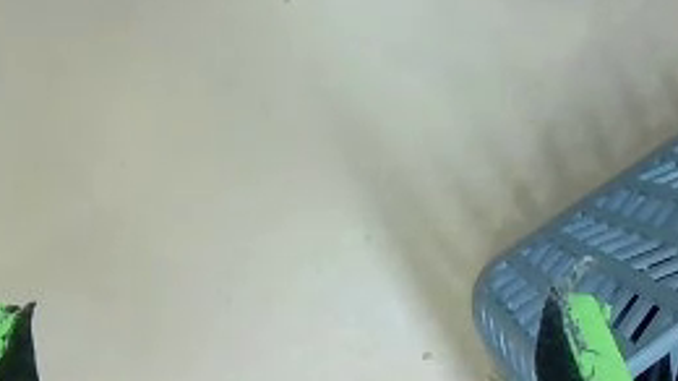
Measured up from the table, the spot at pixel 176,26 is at 0.0 in.
